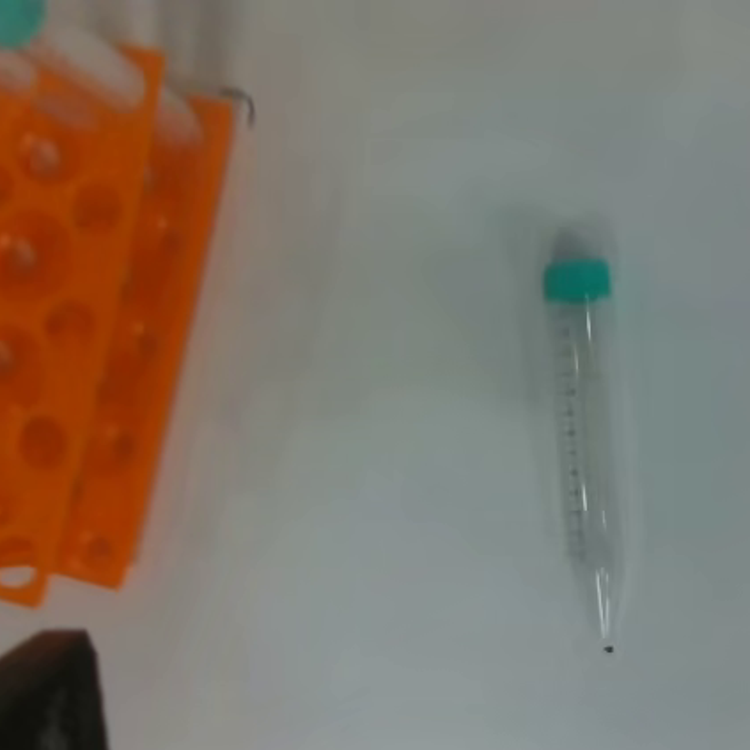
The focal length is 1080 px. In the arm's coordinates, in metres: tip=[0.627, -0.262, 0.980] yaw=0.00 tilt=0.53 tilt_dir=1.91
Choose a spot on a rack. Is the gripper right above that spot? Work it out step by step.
Rack: at (23, 320)
Spot straight below the gripper: (604, 590)
Error right in the picture ~ -0.173 m
Error up in the picture ~ 0.082 m
Picture right, in the arm's axes = (cos(yaw), sin(yaw)) = (cos(0.00), sin(0.00)) = (1.000, 0.000)
Picture up, in the arm's axes = (-sin(yaw), cos(yaw)) = (0.000, 1.000)
Move = error right * picture right + error up * picture up = -0.173 * (1.000, 0.000) + 0.082 * (0.000, 1.000) = (-0.173, 0.082) m
Goal = tip + move = (0.627, -0.262) + (-0.173, 0.082) = (0.454, -0.180) m
Distance to move = sqrt((-0.173)**2 + 0.082**2) = 0.191 m
Lined up (within 0.02 m)? 0.191 >= 0.02, so no
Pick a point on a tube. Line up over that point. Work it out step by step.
Tube: at (582, 444)
Spot straight below the gripper: (604, 590)
Error right in the picture ~ -0.007 m
Error up in the picture ~ 0.047 m
Picture right, in the arm's axes = (cos(yaw), sin(yaw)) = (cos(0.00), sin(0.00)) = (1.000, 0.000)
Picture up, in the arm's axes = (-sin(yaw), cos(yaw)) = (0.000, 1.000)
Move = error right * picture right + error up * picture up = -0.007 * (1.000, 0.000) + 0.047 * (0.000, 1.000) = (-0.007, 0.047) m
Goal = tip + move = (0.627, -0.262) + (-0.007, 0.047) = (0.620, -0.215) m
Distance to move = sqrt((-0.007)**2 + 0.047**2) = 0.048 m
Lined up already (within 0.02 m)? 0.048 >= 0.02, so no
